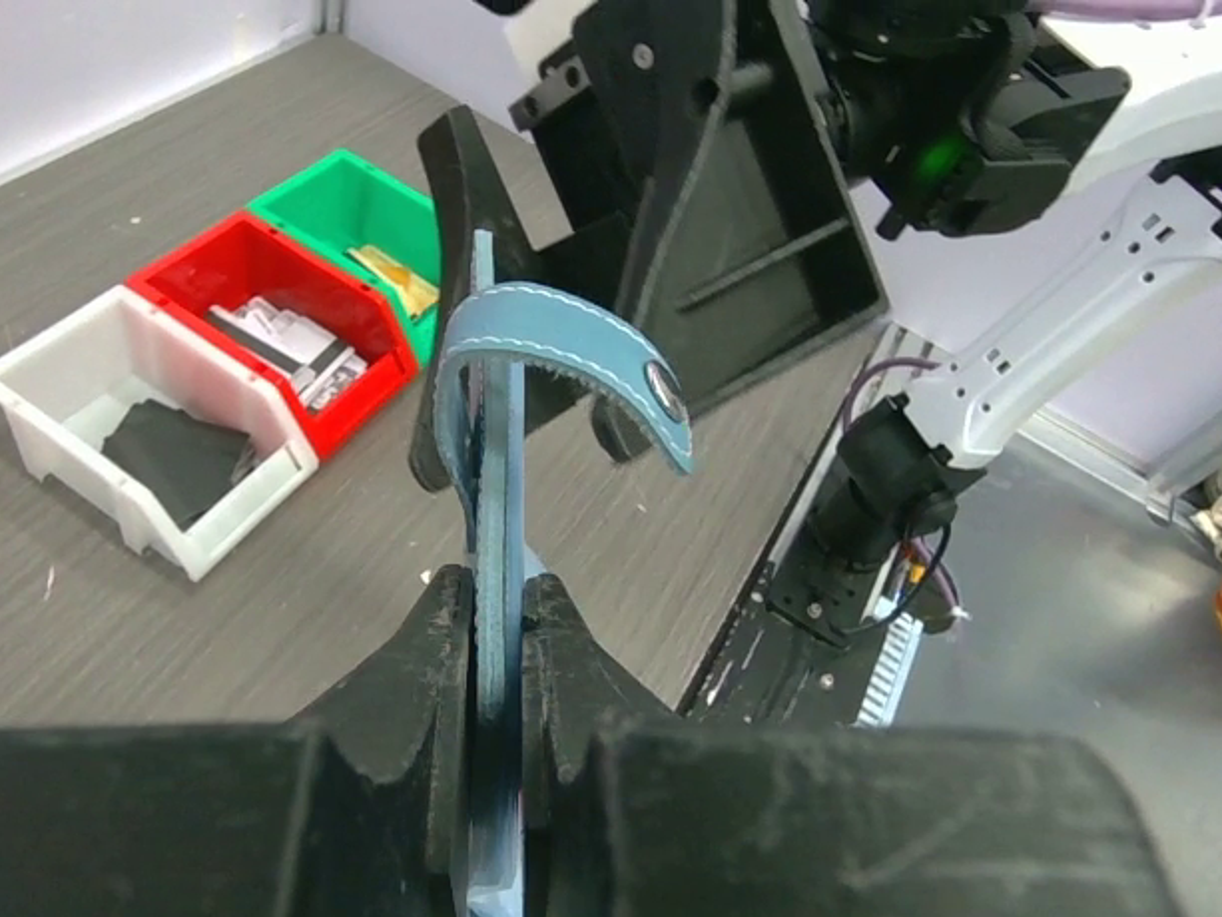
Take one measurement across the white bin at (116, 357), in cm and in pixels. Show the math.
Physical size: about 18.8 cm
Edges: (31, 340), (266, 514)
Apparent size = sqrt((266 - 31)^2 + (514 - 340)^2) = 292 px
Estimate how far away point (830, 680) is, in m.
0.622
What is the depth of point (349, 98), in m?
0.919
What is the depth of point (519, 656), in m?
0.109
